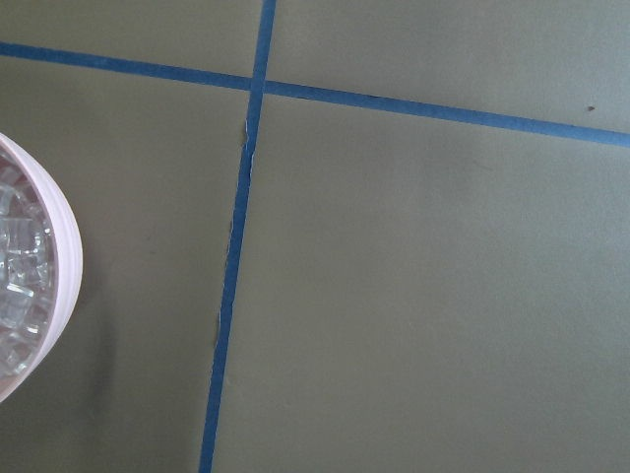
> Work out which of the spot at x=288, y=314 and the spot at x=47, y=261 is closer to the camera.
the spot at x=47, y=261
> I need the actual distance from the spot at x=195, y=223 to the spot at x=448, y=434, not the on-screen one. In m, please. Roughly is fine.
0.26 m
> Report the depth value at the spot at x=448, y=434. In m, please. Roughly is fine.
0.36 m
